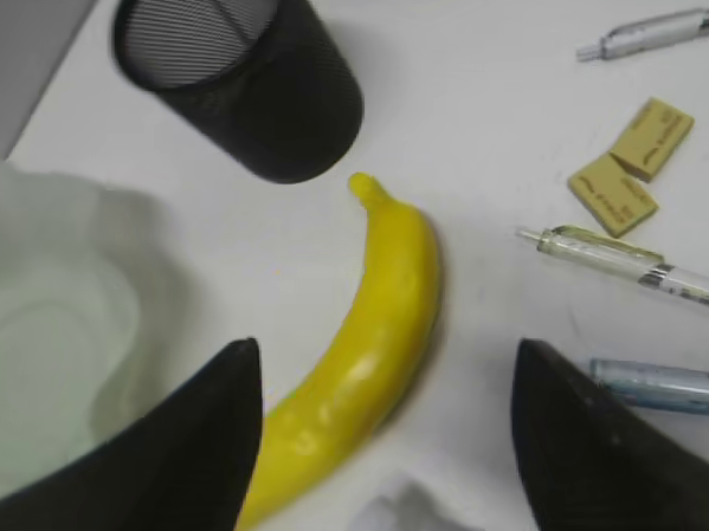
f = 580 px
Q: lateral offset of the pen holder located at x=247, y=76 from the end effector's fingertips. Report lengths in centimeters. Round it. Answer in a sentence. I need to move sideways to line up with the pen holder located at x=247, y=76, and the move is 5 centimeters to the left.
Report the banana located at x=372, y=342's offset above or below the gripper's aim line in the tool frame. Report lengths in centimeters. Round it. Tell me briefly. Move 6 centimeters down.
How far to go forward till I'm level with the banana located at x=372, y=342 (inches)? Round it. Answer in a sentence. Measured along the approach axis, the fingertips are short of the banana located at x=372, y=342 by 4 inches.
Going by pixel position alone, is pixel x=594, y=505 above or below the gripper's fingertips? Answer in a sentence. In the photo, pixel x=594, y=505 is below the gripper's fingertips.
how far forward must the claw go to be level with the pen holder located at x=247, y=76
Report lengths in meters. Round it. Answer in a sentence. The gripper's remaining advance to be level with the pen holder located at x=247, y=76 is 0.14 meters.
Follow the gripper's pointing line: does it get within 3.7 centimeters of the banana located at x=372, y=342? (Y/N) N.
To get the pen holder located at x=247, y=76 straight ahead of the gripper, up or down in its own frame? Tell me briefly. The gripper should go up.
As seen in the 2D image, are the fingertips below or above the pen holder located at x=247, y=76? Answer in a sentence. The fingertips appear below the pen holder located at x=247, y=76 in the 2D image.
